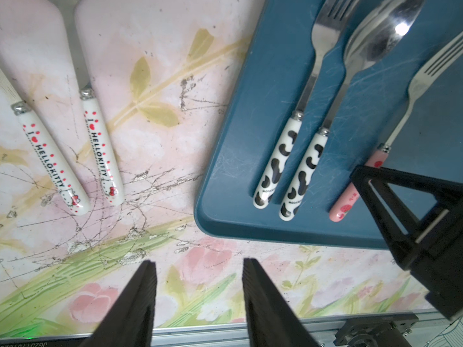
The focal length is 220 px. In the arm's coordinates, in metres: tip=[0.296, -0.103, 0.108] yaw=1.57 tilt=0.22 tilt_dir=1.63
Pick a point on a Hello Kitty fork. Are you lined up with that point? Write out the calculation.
Hello Kitty fork: at (51, 161)
Spot straight below the gripper: (175, 163)
Error right in the image ≈ -0.083 m
Error up in the image ≈ 0.017 m
Image right, in the arm's axes = (cos(yaw), sin(yaw)) = (cos(1.57), sin(1.57)) = (0.001, 1.000)
Image up, in the arm's axes = (-sin(yaw), cos(yaw)) = (-1.000, 0.001)
Move = error right * image right + error up * image up = -0.083 * (0.001, 1.000) + 0.017 * (-1.000, 0.001) = (-0.017, -0.083) m
Target = tip + move = (0.296, -0.103) + (-0.017, -0.083) = (0.279, -0.186) m
Distance to move = sqrt((-0.017)^2 + (-0.083)^2) = 0.085 m
Lined up (within 0.02 m)? 0.085 >= 0.02, so no
